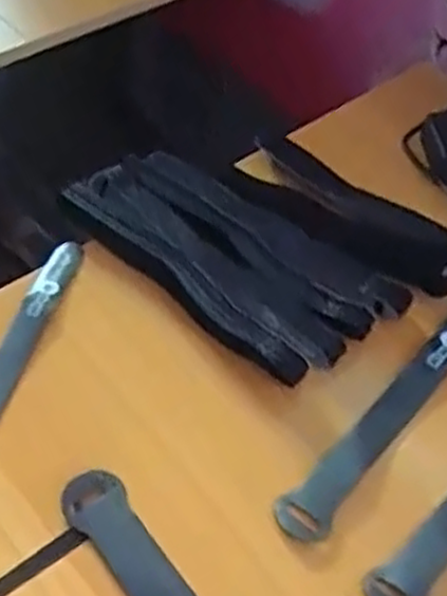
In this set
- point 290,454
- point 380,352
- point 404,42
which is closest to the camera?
point 290,454

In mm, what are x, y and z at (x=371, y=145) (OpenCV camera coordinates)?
(117, -123, 632)

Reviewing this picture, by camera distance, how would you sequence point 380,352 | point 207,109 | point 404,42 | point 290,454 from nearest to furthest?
point 290,454 < point 380,352 < point 404,42 < point 207,109

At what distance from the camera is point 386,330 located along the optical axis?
19.10 inches

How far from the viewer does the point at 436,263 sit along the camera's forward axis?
511mm

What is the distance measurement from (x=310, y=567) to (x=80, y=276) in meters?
0.218

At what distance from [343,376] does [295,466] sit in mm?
67

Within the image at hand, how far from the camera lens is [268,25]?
0.837 meters

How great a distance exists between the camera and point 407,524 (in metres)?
0.409

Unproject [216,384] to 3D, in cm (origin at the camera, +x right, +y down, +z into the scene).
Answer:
(-0.6, 4.8, 45.0)

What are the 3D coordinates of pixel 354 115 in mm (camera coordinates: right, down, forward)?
(107, -152, 652)

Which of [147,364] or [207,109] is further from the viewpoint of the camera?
[207,109]

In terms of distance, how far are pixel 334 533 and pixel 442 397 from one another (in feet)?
0.364

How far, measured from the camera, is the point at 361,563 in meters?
0.394

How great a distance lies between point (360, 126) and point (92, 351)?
1.044 ft

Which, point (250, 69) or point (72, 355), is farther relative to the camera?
point (250, 69)

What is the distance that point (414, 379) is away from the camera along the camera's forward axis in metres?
0.470

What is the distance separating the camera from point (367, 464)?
43.2 cm

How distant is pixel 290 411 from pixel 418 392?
0.253ft

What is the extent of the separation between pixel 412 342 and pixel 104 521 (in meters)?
0.213

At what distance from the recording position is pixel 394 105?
0.663m

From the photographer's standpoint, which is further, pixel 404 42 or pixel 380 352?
pixel 404 42

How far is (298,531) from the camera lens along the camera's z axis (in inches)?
15.77
